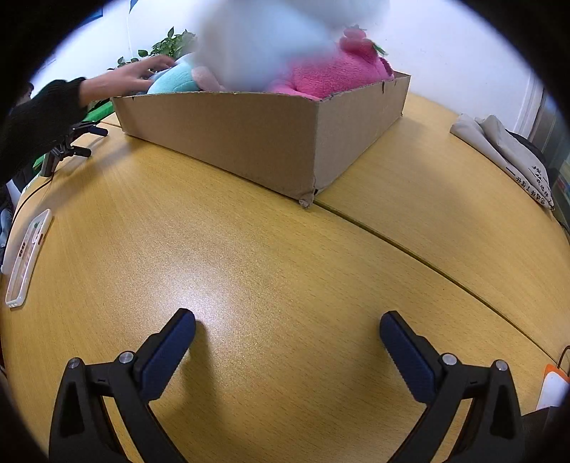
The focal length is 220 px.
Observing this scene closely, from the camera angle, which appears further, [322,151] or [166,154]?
[166,154]

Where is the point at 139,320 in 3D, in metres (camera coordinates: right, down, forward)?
(-0.098, 0.048, 0.116)

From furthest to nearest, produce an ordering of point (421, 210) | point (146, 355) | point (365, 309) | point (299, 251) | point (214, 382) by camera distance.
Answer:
point (421, 210) → point (299, 251) → point (365, 309) → point (214, 382) → point (146, 355)

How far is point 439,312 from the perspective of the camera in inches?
4.66

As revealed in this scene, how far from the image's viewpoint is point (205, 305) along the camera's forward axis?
0.125 meters

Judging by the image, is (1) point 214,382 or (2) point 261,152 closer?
(1) point 214,382

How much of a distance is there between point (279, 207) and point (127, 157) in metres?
0.270

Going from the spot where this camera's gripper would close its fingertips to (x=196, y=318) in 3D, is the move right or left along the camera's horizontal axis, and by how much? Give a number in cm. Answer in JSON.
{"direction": "left", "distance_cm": 5.6}

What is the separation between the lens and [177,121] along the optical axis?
18.0 centimetres

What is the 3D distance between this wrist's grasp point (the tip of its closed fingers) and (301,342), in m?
0.024

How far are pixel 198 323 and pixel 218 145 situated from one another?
14.7 cm

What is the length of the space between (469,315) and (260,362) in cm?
15.0

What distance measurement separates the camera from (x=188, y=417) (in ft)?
0.274

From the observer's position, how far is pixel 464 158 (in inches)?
10.22

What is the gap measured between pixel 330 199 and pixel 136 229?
0.571 ft

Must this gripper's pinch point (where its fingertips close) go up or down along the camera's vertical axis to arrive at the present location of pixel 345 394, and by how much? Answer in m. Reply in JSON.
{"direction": "down", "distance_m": 0.042}

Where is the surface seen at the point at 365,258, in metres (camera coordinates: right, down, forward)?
(0.055, 0.008, 0.146)

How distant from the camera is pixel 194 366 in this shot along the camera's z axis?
102 mm

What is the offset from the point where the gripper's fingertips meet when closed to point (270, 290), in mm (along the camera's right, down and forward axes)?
(-11, -10, 3)

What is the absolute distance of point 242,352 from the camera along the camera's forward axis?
0.357ft

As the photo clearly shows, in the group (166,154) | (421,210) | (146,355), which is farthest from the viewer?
(166,154)

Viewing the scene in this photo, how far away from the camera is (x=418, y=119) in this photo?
1.137ft

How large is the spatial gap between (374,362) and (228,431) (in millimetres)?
88

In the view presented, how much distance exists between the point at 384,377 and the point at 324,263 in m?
0.083

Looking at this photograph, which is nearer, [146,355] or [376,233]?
[146,355]

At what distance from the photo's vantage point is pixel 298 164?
5.62 inches

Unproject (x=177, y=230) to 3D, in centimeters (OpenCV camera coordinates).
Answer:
(-8.7, -1.3, 16.0)
